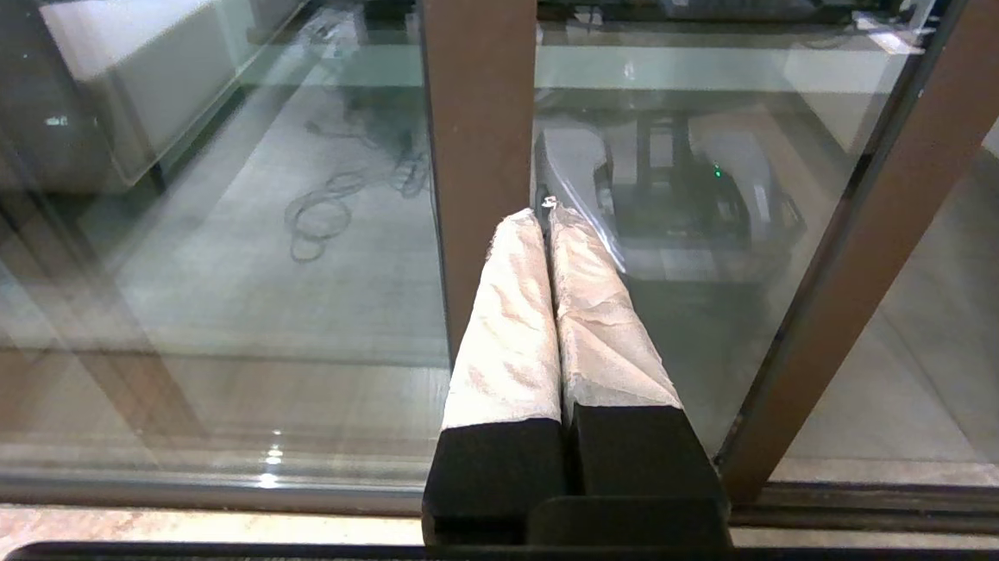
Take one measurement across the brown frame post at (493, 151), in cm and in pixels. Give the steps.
Real size ~ 7.6 cm
Edges: (432, 151), (530, 151)
Size in the image = 530 - 432 = 98 px
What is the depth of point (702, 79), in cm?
45.3
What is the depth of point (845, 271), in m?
0.586
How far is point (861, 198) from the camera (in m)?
0.523
